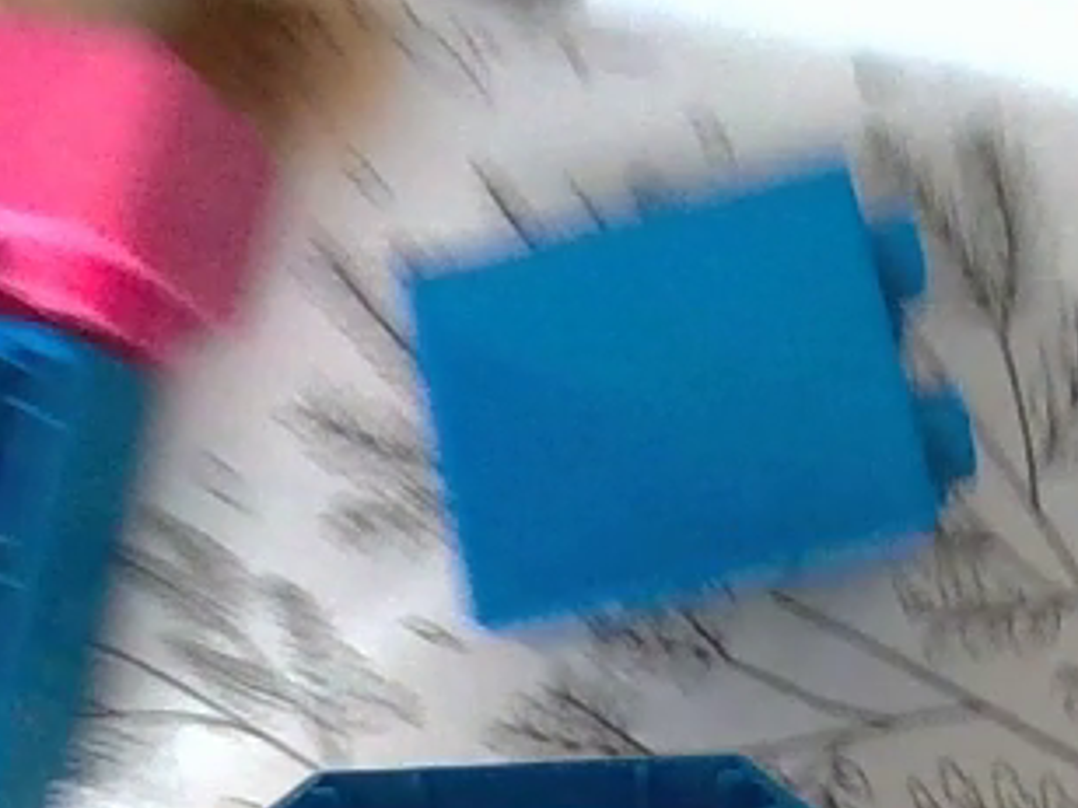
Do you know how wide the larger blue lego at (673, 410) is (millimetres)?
I'd say 38 millimetres.
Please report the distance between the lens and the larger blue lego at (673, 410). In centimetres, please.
I'd estimate 11.0 centimetres.
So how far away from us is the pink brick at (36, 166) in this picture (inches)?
That's 4.8 inches.
